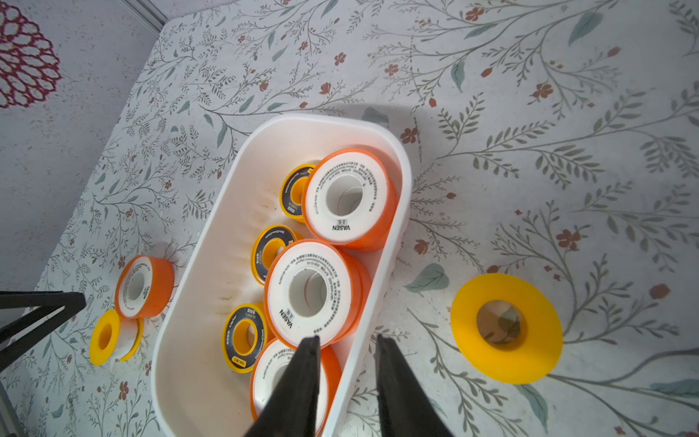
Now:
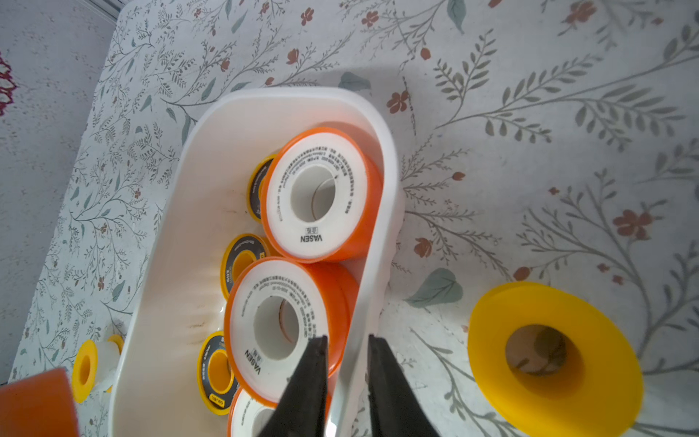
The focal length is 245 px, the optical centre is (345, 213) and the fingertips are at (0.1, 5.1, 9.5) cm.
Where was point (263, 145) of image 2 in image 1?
[301, 156]
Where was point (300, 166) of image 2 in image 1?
[335, 174]
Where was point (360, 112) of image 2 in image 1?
[386, 141]
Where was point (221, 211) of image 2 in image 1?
[257, 205]
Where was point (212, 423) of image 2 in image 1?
[231, 382]
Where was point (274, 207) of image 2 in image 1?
[312, 203]
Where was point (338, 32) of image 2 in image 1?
[365, 76]
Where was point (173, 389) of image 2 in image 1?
[202, 352]
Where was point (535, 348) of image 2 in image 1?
[499, 324]
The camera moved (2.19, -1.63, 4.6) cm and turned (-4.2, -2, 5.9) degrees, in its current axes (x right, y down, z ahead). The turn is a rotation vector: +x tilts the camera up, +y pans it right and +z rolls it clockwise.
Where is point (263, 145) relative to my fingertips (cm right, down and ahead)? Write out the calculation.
In image 1: (301, 156)
Lens distortion: small
Without the rotation = (301, 156) rotated by (4.2, 2, -5.9) degrees = (302, 142)
Disparity in x = 302 − 263 = 39 px
Pixels from centre = 302 − 345 = -43 px
Depth = (focal length × move right − pixels from centre × move ahead) / disparity = (245 × 2.19 − (-43) × 4.6) / 39 = (536.55 − (-197.8)) / 39 = 734.35 / 39 = 18.8 cm
Right of the camera ≈ -6.3 cm
Down from the camera ≈ -4.9 cm
Offset = (right, down, depth) − fingertips = (-6.3, -4.9, 18.8) − (0.1, 5.1, 9.5) = (-6.4, -10.0, 9.3) cm
Would the fingertips close on that exact spot? no
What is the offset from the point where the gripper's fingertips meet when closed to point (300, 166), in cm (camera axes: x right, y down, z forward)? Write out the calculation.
In image 1: (335, 174)
Lens distortion: small
Without the rotation = (335, 174) rotated by (4.2, 2, -5.9) degrees = (339, 156)
Disparity in x = 339 − 300 = 39 px
Pixels from centre = 339 − 345 = -6 px
Depth = (focal length × move right − pixels from centre × move ahead) / disparity = (245 × 2.19 − (-6) × 4.6) / 39 = (536.55 − (-27.6)) / 39 = 564.15 / 39 = 14.5 cm
Right of the camera ≈ -2.7 cm
Down from the camera ≈ -2.6 cm
Offset = (right, down, depth) − fingertips = (-2.7, -2.6, 14.5) − (0.1, 5.1, 9.5) = (-2.8, -7.7, 5.0) cm
Would the fingertips close on that exact spot? no
